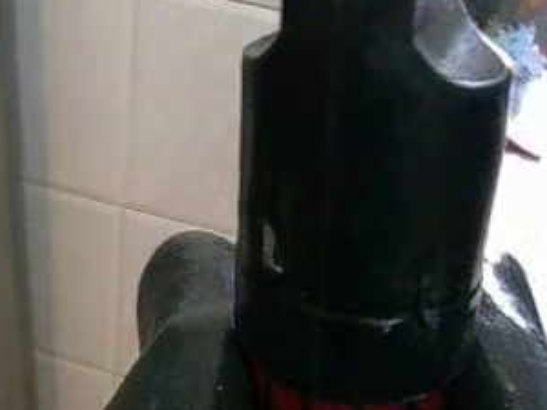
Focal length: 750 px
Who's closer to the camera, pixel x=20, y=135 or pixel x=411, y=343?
Pixel x=411, y=343.
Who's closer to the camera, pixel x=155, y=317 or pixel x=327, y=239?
Pixel x=327, y=239.
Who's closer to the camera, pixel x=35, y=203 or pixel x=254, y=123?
Pixel x=254, y=123.
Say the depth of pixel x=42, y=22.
73.0cm.
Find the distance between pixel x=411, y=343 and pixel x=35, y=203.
80.9cm.
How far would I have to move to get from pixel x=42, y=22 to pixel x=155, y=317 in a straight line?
70.5cm.
